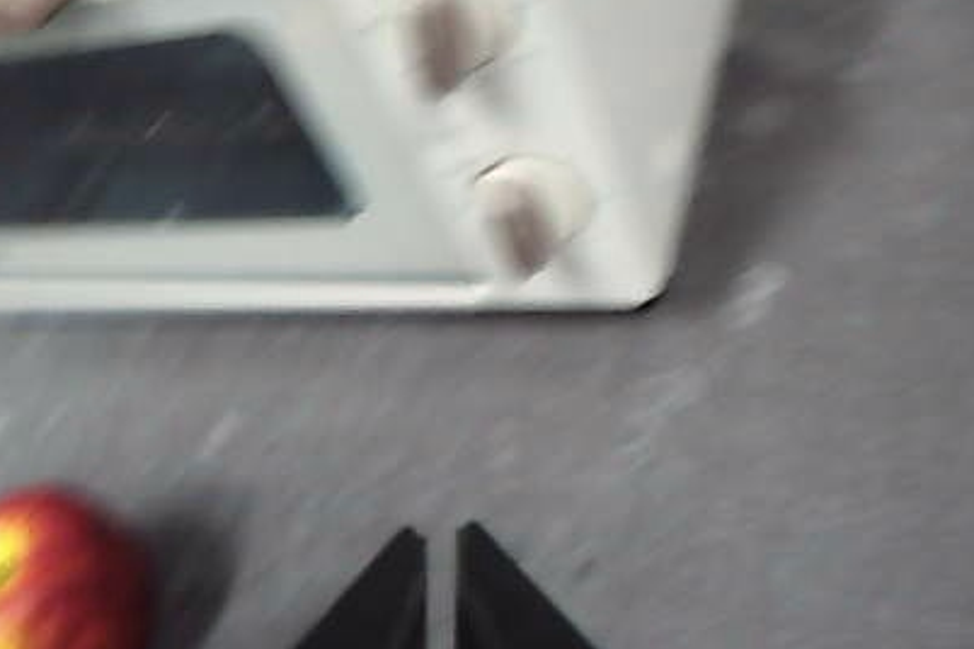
(1) Move the end effector until it points at the apple — how far in each direction, sideways and vertical?
a) 0.126 m to the left, then 0.138 m up
b) 0.126 m to the right, then 0.138 m down
c) 0.126 m to the left, then 0.138 m down
d) 0.126 m to the right, then 0.138 m up
Solution: c
(2) Work out how far the apple is from the camera's viewpoint.
a) 0.338 m
b) 0.169 m
Solution: a
